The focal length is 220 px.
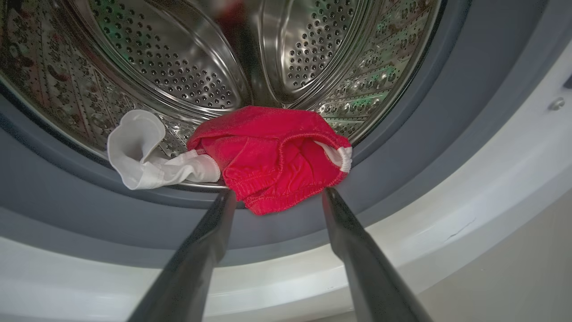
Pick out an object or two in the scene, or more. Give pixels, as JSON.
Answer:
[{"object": "red garment", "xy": [272, 161]}, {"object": "white cloth", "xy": [138, 157]}, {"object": "grey rubber ring", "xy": [401, 147]}]

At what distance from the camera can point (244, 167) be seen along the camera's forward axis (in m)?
0.209

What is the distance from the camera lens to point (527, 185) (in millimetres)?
155
